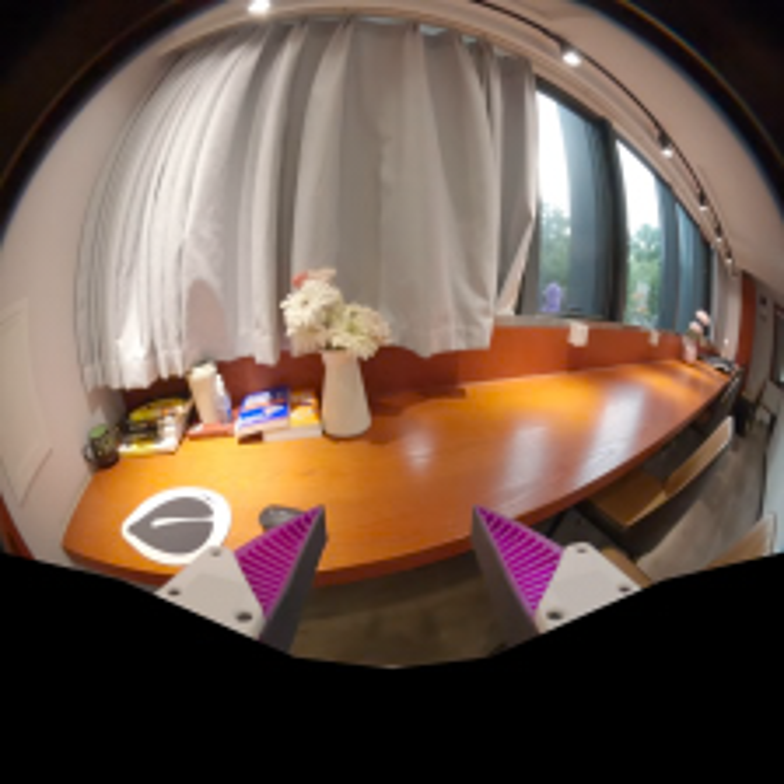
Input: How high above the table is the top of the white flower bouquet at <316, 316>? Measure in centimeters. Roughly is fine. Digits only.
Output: 38
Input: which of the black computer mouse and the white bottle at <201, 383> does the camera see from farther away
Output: white bottle
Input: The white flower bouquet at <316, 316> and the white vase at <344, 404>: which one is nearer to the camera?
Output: white flower bouquet
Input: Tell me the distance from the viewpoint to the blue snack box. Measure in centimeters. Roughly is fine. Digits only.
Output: 76
